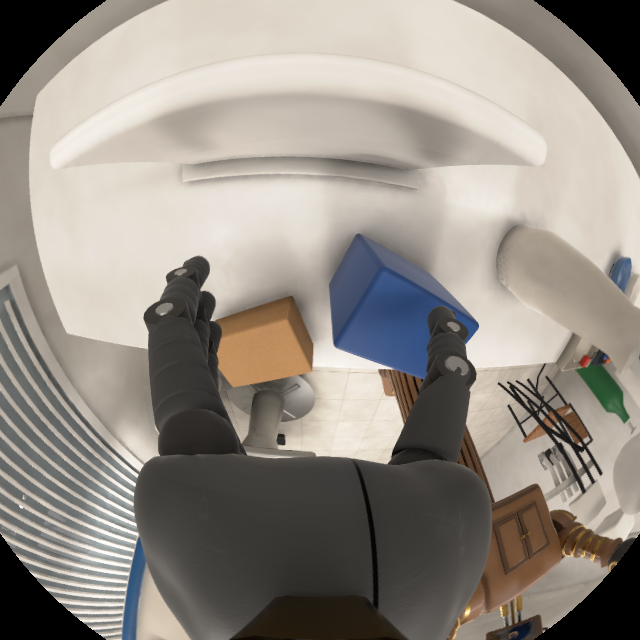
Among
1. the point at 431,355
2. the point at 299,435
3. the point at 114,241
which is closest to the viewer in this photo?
the point at 431,355

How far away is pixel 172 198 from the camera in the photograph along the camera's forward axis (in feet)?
0.755

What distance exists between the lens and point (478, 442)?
8.194 feet

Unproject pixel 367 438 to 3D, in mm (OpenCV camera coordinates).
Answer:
(490, 1223, 2145)

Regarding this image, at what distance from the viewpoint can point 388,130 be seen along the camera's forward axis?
8.3 centimetres

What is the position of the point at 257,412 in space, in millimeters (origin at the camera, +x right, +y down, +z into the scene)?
(-433, 641, 1480)

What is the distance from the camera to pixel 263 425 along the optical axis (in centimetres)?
139.8

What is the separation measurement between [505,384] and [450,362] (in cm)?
259.6

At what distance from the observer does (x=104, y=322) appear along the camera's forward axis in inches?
13.18

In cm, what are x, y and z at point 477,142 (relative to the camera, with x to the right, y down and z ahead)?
(6.8, -7.6, 6.2)

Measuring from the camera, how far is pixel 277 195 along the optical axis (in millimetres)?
239

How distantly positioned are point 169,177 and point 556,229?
0.606 meters

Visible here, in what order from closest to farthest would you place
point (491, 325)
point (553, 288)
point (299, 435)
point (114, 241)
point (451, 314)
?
point (451, 314) → point (553, 288) → point (114, 241) → point (491, 325) → point (299, 435)

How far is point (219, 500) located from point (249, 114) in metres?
0.125

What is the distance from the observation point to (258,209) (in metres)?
0.247

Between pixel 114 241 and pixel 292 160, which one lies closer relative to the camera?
pixel 292 160

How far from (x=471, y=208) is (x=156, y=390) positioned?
0.348 m

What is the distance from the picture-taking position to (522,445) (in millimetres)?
2077

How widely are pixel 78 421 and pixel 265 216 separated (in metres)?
1.410

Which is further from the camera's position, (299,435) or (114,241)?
(299,435)

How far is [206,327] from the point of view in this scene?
0.108 metres

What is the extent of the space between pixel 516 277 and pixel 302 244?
28.9 cm

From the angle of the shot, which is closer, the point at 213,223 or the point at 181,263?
the point at 213,223
